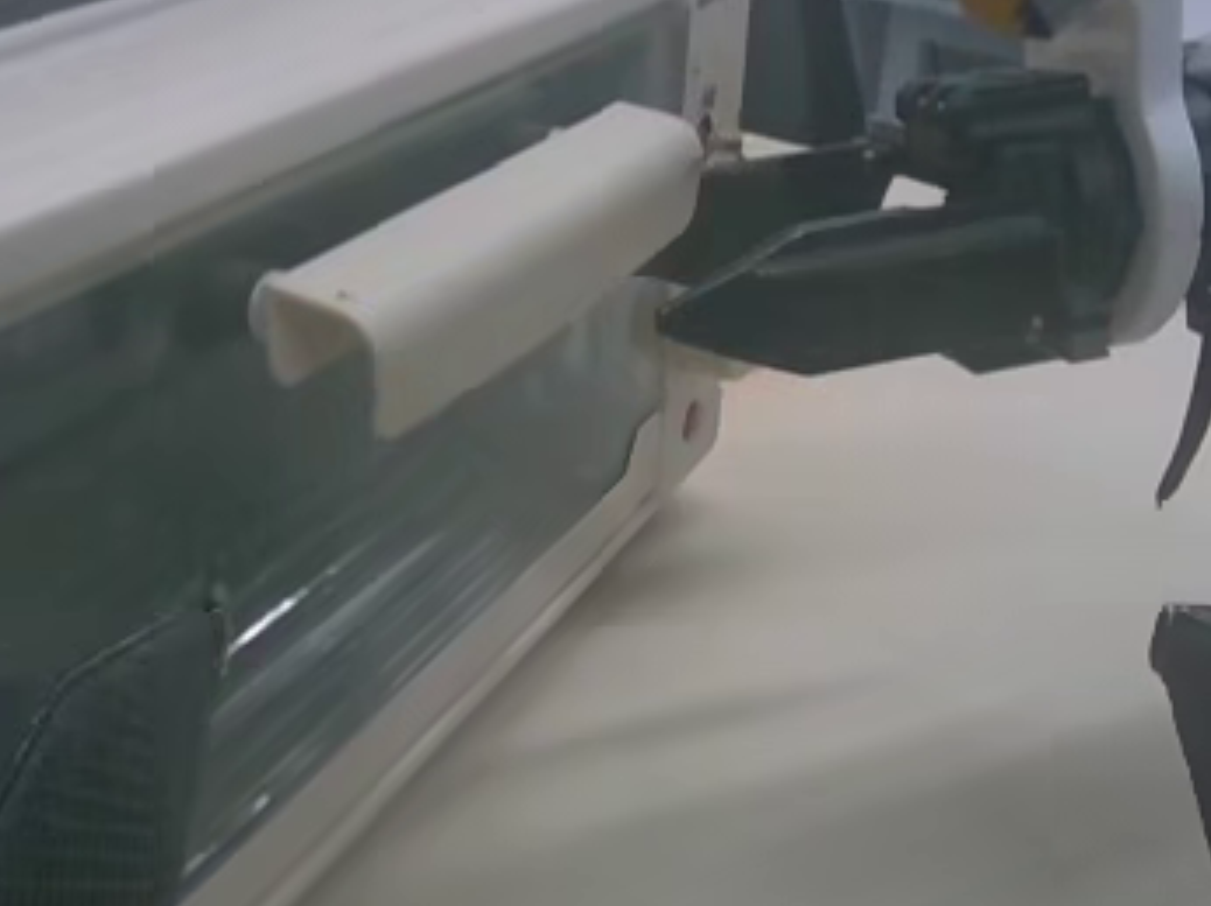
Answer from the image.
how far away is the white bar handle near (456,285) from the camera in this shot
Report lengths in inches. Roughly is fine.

8in

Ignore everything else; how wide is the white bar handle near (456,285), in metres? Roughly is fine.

0.03m

